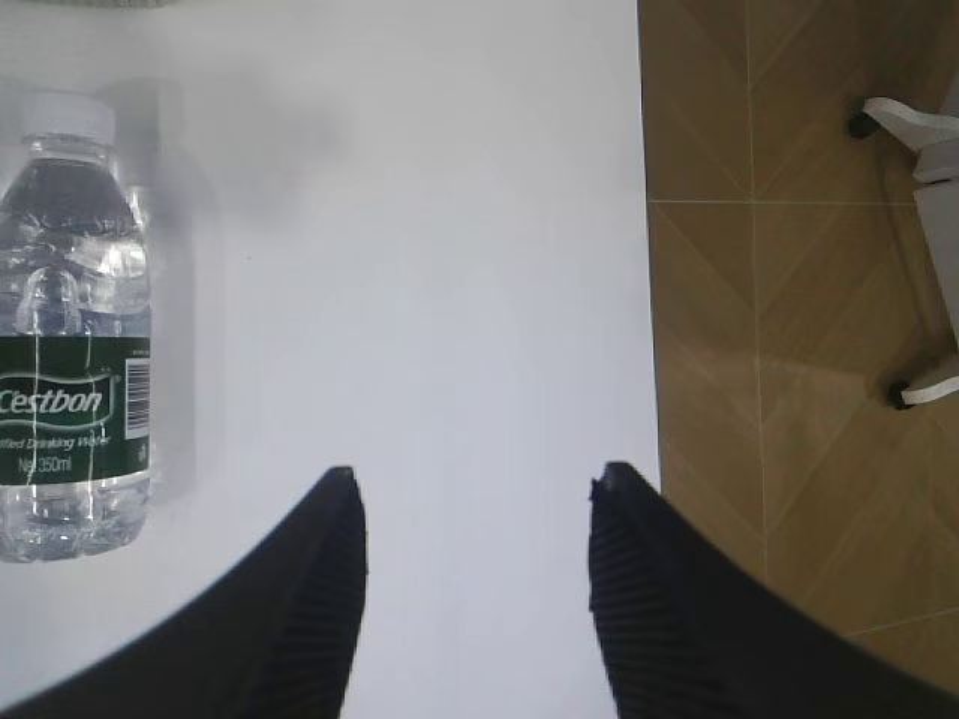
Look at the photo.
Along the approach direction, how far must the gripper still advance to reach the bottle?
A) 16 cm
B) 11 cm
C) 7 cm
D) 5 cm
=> A
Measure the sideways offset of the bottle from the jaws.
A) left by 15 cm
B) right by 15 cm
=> A
